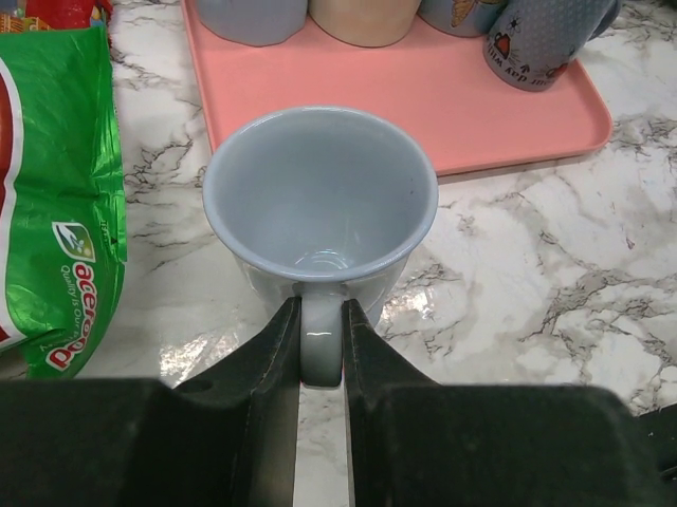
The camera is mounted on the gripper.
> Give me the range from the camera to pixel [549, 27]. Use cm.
29.0 centimetres.
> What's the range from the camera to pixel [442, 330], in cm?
24.8 centimetres.
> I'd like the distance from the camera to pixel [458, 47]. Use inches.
13.3 inches.
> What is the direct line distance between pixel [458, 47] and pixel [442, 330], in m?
0.237 metres.
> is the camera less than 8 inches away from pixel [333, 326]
Yep.
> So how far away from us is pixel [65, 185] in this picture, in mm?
164 millimetres.
